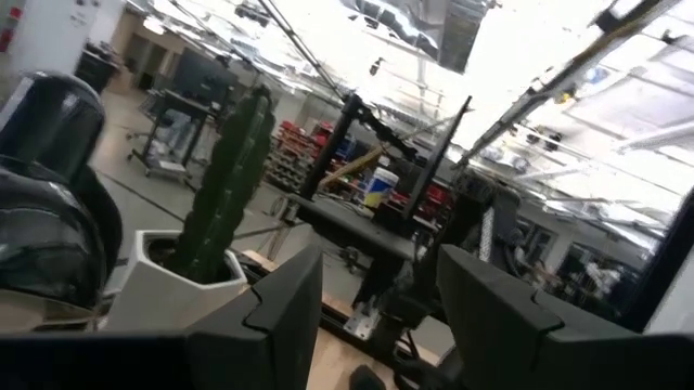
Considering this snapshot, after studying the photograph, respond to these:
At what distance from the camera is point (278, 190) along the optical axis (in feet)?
12.232

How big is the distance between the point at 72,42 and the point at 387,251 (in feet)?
14.130

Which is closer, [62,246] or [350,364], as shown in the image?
[62,246]

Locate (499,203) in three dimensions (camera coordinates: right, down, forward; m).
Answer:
(0.220, 0.006, 0.516)

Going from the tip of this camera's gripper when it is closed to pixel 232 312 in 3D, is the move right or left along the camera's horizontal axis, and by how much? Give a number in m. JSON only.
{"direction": "left", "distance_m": 0.031}

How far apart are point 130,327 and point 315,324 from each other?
39.5cm

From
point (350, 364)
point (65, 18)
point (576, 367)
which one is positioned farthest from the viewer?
point (65, 18)

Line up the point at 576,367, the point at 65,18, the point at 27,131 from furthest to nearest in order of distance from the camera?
the point at 65,18 > the point at 27,131 > the point at 576,367

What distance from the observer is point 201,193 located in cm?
39.7

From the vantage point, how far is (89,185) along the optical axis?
0.813 feet

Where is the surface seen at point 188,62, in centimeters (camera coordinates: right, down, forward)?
(-155.7, -131.7, 335.8)

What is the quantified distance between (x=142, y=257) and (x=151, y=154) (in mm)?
3313

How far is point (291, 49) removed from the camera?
4363mm

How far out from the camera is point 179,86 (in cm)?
332.8

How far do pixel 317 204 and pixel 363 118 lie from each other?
32.0 centimetres

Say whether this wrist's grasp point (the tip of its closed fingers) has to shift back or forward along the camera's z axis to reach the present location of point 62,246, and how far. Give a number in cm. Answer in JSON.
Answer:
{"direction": "forward", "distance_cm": 8.8}

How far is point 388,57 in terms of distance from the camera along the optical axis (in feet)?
13.226

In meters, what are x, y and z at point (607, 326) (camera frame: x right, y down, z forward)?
(0.045, 0.022, 0.060)

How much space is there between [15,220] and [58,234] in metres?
0.022

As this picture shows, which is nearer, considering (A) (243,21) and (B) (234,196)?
(B) (234,196)

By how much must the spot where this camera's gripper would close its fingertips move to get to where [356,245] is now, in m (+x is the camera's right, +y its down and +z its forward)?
(0.009, 0.121, 0.958)

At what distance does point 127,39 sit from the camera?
427.3 cm

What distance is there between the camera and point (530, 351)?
0.061 m

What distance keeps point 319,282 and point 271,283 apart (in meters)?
0.019

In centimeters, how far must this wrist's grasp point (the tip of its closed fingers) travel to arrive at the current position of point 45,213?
19.8

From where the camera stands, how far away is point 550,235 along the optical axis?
438.1cm

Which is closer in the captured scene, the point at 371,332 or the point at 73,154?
the point at 73,154
